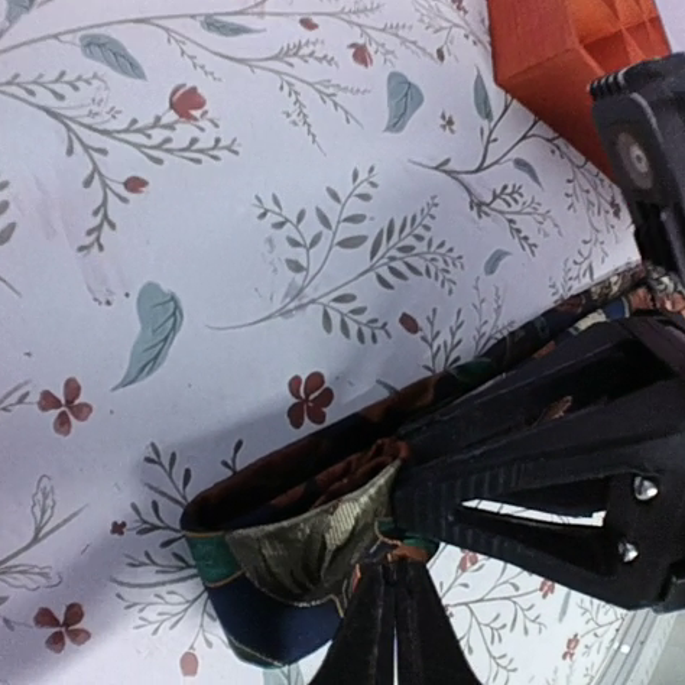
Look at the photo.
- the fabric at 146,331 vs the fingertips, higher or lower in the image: higher
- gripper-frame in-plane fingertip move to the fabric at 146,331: 6.1 cm to the left, 3.9 cm up
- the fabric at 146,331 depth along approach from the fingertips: 3.7 cm
